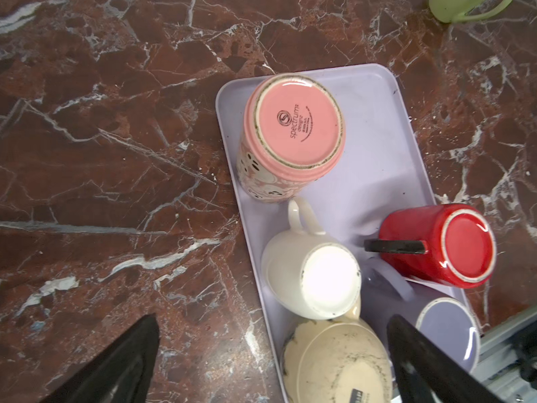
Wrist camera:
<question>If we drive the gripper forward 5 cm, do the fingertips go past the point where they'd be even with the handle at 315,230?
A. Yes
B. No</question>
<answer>B.</answer>
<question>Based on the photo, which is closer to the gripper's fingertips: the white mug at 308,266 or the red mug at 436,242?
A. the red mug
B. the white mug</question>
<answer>B.</answer>
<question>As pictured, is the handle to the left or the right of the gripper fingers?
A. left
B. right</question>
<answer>B.</answer>
